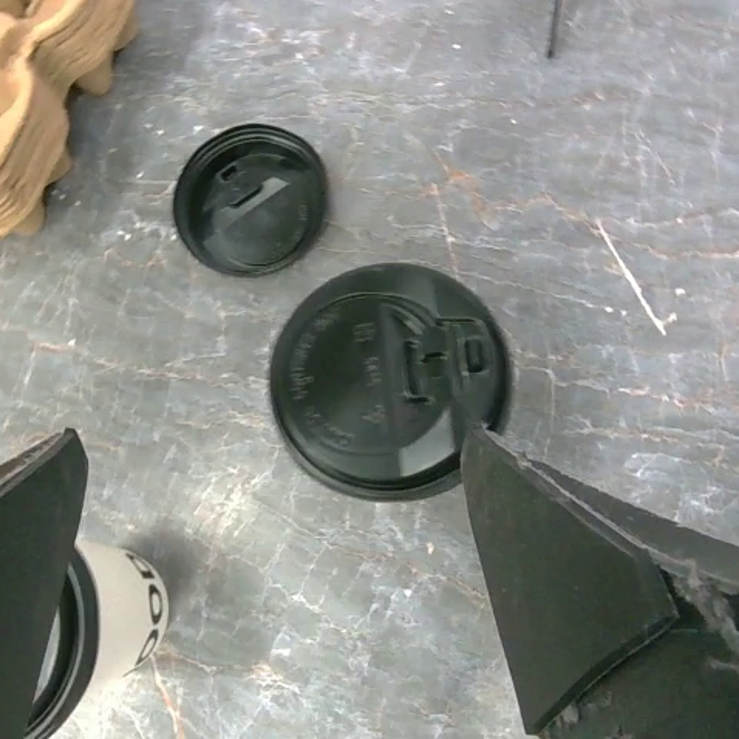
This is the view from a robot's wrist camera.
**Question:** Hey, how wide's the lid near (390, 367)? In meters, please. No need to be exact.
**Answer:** 0.08 m

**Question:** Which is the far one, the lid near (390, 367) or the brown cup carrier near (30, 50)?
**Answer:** The brown cup carrier

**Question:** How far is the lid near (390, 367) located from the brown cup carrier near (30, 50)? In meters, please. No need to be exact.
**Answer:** 0.29 m

